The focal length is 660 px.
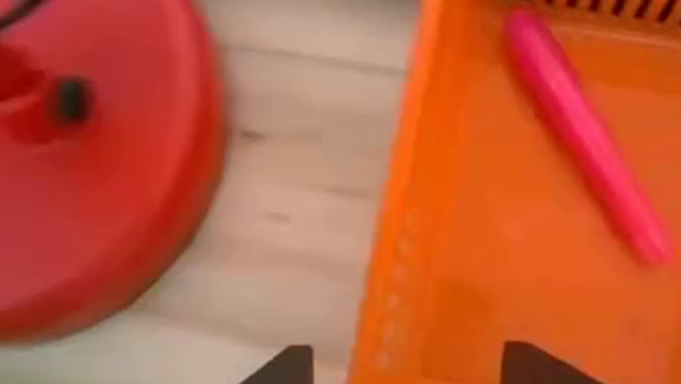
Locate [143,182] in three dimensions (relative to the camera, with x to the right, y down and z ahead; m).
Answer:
(-0.058, -0.002, 0.195)

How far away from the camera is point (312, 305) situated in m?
0.205

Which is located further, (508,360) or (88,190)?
(88,190)

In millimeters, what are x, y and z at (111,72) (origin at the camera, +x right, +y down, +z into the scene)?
(-69, -35, 204)

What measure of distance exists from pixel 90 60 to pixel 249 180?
0.197 ft

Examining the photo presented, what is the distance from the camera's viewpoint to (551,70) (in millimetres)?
209

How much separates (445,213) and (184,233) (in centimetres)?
8.2

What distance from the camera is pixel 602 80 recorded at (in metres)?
0.214

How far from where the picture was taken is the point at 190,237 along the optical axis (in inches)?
8.38

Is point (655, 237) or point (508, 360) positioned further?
point (655, 237)

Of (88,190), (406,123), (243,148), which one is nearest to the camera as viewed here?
(406,123)

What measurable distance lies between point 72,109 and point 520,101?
0.137 metres

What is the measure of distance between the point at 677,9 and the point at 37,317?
21.4cm

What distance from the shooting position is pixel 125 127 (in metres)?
0.199

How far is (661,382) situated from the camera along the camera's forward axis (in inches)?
7.40

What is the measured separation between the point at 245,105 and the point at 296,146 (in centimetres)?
2.3

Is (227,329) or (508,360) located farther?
(227,329)

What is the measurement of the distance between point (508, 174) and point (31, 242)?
14.6cm

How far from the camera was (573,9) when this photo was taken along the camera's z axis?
0.708ft

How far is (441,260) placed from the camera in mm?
205

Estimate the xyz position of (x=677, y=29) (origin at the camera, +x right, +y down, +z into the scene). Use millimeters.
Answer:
(106, -51, 212)

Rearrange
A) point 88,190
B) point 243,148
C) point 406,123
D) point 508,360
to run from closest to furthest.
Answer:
point 508,360
point 406,123
point 88,190
point 243,148

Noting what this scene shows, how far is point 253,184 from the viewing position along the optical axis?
218 mm
